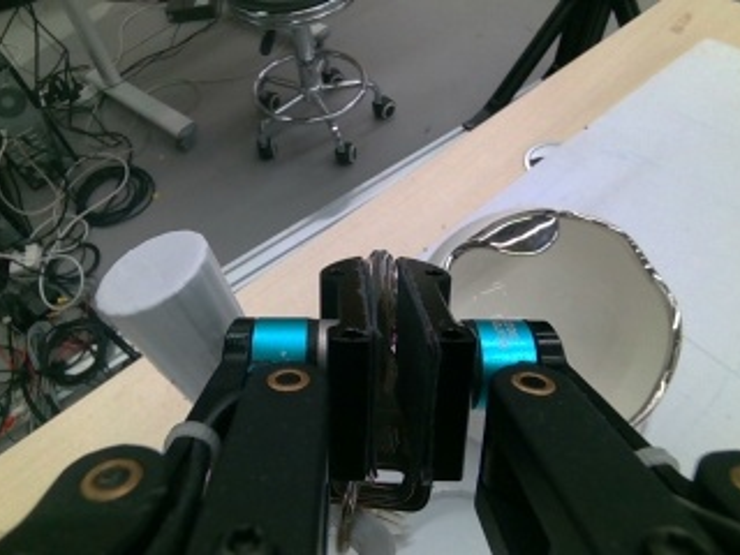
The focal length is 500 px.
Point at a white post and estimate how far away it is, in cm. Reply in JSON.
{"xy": [165, 304], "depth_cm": 7.6}
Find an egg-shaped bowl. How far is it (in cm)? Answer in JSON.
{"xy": [572, 313], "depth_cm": 30.4}
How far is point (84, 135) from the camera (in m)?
1.599
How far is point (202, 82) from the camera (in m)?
1.711
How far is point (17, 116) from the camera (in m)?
1.332
